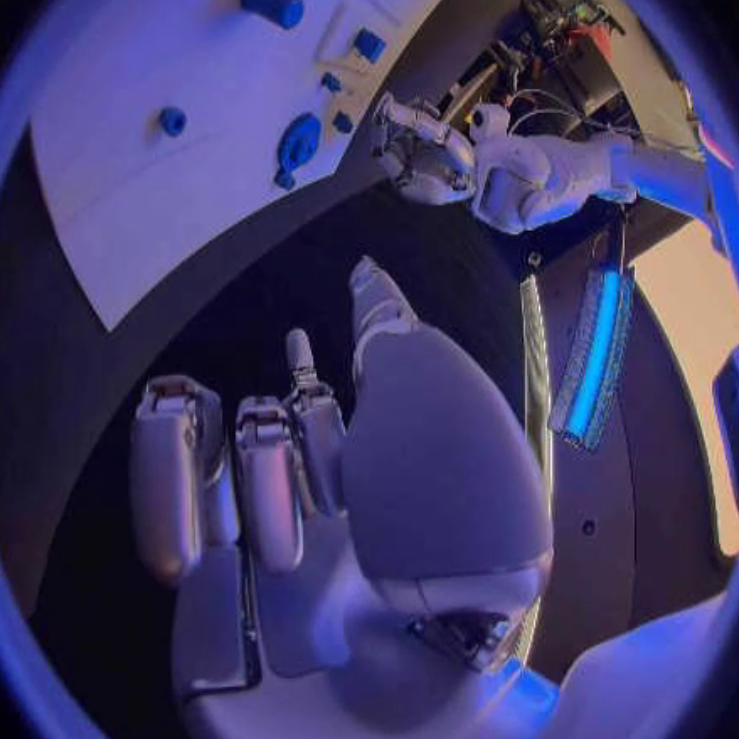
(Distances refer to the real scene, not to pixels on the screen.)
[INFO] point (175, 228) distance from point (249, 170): 8.9 centimeters
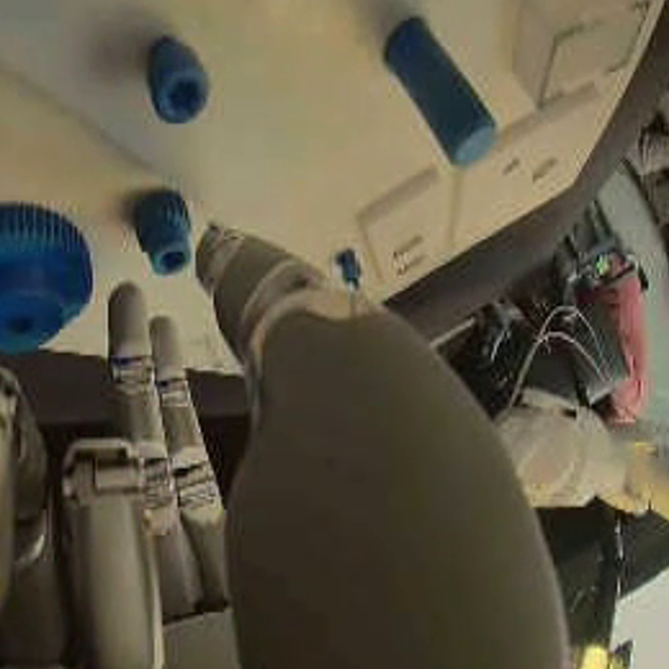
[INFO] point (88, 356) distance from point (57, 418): 9.7 centimeters
